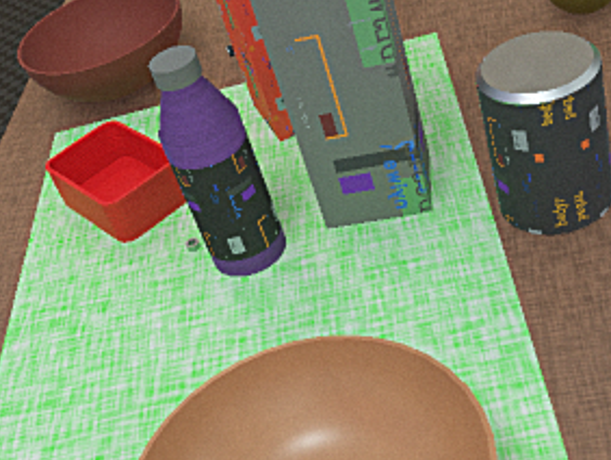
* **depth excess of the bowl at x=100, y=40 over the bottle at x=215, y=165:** 359 millimeters
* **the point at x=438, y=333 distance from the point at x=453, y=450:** 108 millimeters
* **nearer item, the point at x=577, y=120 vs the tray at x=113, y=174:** the point at x=577, y=120
